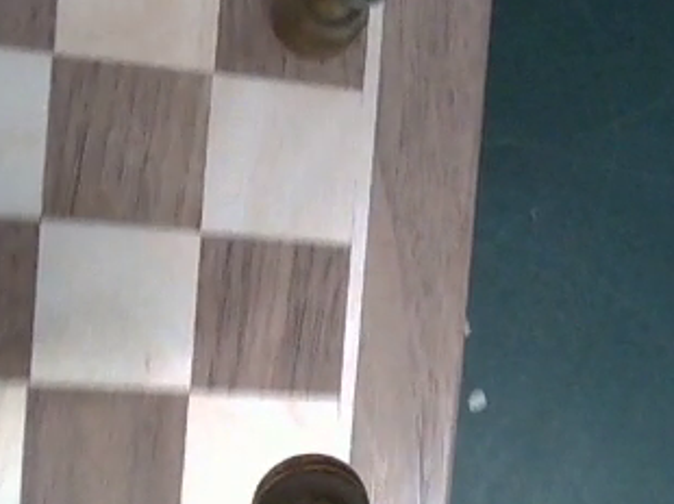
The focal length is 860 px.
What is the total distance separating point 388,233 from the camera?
17.3cm

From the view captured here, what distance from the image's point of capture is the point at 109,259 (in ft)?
0.53

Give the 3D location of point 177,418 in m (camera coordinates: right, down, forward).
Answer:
(-0.031, 0.032, 0.163)

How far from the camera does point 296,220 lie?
6.63 inches

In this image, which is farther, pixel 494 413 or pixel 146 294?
pixel 494 413

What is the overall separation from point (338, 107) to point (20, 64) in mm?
60

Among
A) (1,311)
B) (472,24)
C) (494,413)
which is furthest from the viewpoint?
(494,413)

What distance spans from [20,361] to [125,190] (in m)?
0.04

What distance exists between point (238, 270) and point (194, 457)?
0.122 ft

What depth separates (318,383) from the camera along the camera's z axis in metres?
0.17

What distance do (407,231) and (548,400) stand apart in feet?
0.21

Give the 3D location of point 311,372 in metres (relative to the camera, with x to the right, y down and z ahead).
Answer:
(-0.005, 0.024, 0.169)

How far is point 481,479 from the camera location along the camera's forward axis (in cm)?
20.3

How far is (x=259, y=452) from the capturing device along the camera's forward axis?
0.545 ft

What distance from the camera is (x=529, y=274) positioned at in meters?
0.21

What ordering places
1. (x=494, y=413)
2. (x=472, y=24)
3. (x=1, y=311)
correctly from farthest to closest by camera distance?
(x=494, y=413), (x=472, y=24), (x=1, y=311)

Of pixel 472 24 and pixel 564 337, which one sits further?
pixel 564 337

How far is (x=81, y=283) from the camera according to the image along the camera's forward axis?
15.9 centimetres

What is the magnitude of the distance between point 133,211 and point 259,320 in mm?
32

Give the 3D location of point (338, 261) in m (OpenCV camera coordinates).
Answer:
(0.000, 0.002, 0.170)

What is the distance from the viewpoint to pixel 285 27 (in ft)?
0.54

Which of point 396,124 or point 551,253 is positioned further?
point 551,253

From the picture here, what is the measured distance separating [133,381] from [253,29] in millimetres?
72
